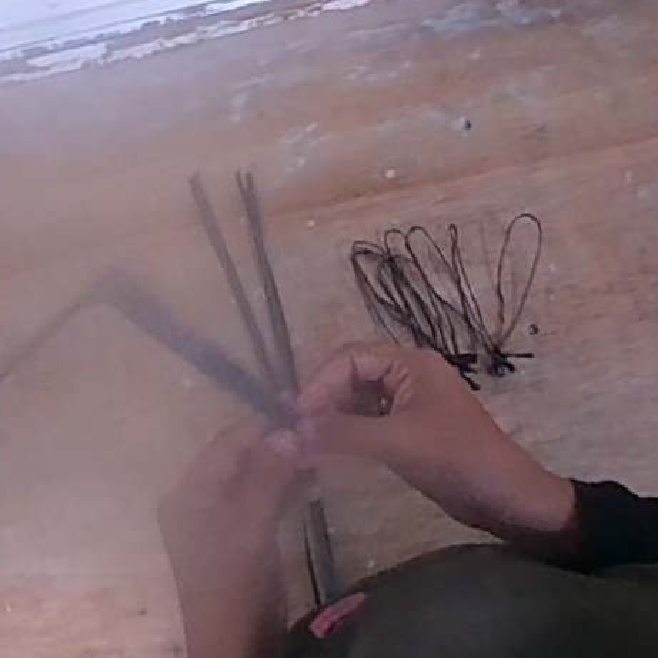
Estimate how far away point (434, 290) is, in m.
0.593
